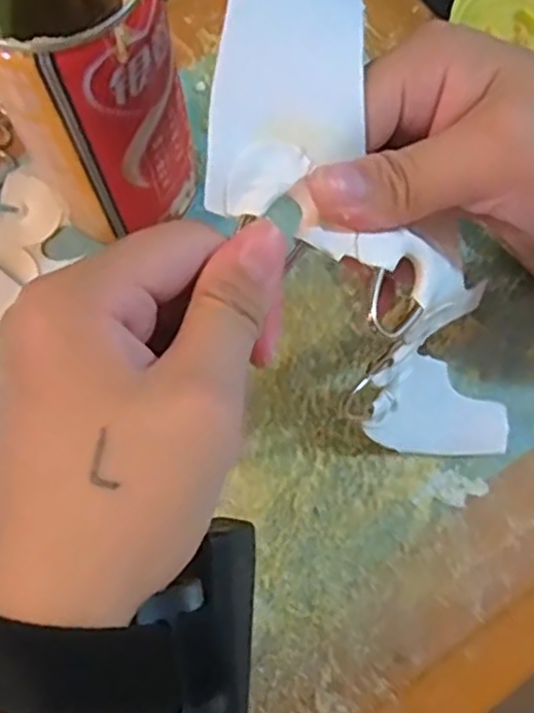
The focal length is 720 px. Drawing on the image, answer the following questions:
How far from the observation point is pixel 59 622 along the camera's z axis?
0.164m

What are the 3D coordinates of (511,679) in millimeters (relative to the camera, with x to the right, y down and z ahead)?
(91, 120, 261)

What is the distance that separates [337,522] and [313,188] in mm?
139

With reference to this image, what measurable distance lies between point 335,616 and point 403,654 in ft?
0.094

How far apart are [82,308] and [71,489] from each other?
43mm

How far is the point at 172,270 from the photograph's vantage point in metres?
0.190

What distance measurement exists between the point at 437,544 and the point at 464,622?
0.030 m

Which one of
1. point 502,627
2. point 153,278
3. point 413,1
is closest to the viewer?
point 153,278

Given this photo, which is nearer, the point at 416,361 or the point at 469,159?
the point at 469,159

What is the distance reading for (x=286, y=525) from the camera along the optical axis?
281 millimetres

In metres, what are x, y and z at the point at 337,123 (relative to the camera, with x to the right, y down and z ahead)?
(0.020, -0.064, 0.204)

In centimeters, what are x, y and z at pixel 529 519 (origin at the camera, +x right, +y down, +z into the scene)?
(10.3, 6.4, 27.8)

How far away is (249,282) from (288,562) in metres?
0.131

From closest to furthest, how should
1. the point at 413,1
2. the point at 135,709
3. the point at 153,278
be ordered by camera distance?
1. the point at 135,709
2. the point at 153,278
3. the point at 413,1

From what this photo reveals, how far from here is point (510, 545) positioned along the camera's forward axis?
0.275 m

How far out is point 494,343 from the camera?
0.305 m

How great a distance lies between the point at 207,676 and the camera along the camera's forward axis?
0.184 m

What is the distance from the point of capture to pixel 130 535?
165mm

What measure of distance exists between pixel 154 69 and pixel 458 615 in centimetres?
22.4

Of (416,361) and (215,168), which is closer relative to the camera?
(215,168)

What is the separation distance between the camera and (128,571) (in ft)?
0.544

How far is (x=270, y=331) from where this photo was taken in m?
0.199

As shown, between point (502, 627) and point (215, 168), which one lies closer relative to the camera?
point (215, 168)
